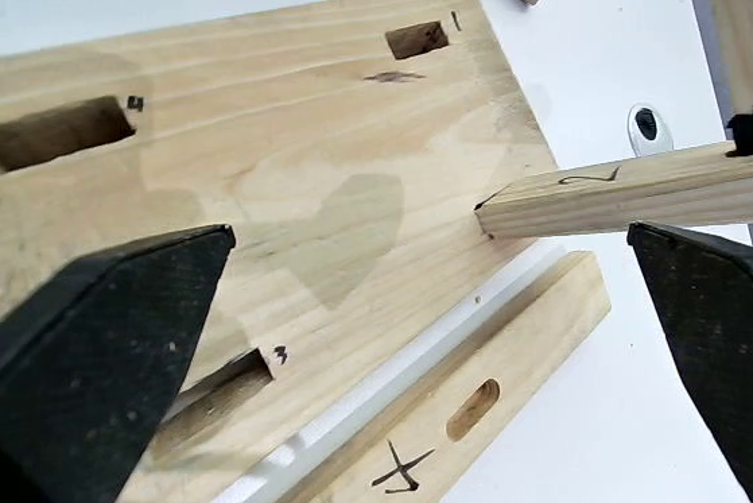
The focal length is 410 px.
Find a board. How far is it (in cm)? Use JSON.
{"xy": [342, 128], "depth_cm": 16.3}
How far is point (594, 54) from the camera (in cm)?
31.3
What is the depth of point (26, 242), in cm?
10.9
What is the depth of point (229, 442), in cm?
12.6
